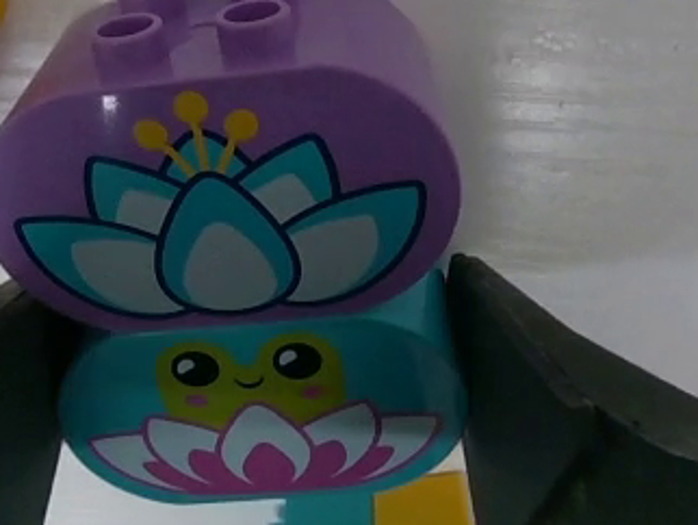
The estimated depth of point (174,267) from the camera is 4.3 in.
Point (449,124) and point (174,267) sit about 2.1 in from each other.
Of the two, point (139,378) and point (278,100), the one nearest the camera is point (278,100).
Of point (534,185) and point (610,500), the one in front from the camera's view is point (610,500).
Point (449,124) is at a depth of 5.4 in.
